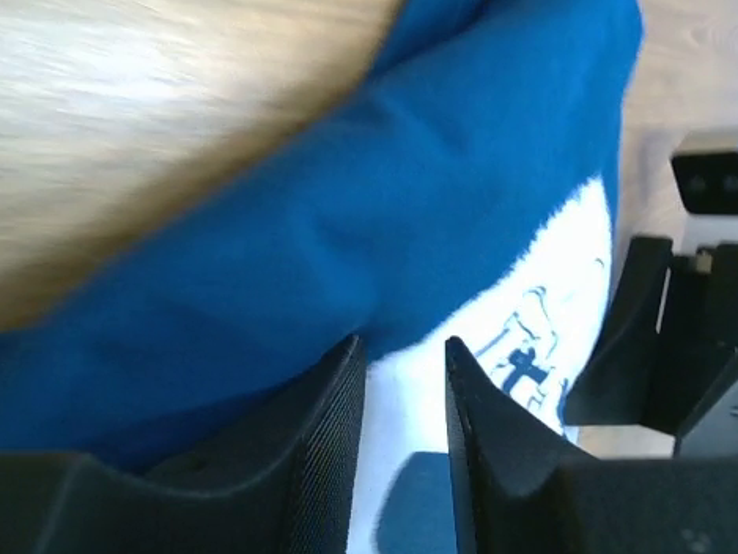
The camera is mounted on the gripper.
<question>What's the camera's distance to the point at column 290, row 125? No need to be exact.</question>
<answer>About 14 cm.</answer>
<question>What's the camera's distance to the point at column 638, row 79? No need to be exact.</question>
<answer>About 31 cm.</answer>
<question>What's the camera's distance to the point at column 655, row 362? No need to be exact.</question>
<answer>About 31 cm.</answer>
<question>What's the camera's distance to the point at column 169, row 96? No need to be exact.</question>
<answer>About 12 cm.</answer>
<question>What's the camera's distance to the point at column 652, row 121? No need to be exact.</question>
<answer>About 34 cm.</answer>
<question>What's the camera's distance to the point at column 139, row 162? No need to be exact.</question>
<answer>About 11 cm.</answer>
<question>Could you estimate how far the point at column 417, row 235 is from the camera? No need to be exact.</question>
<answer>About 15 cm.</answer>
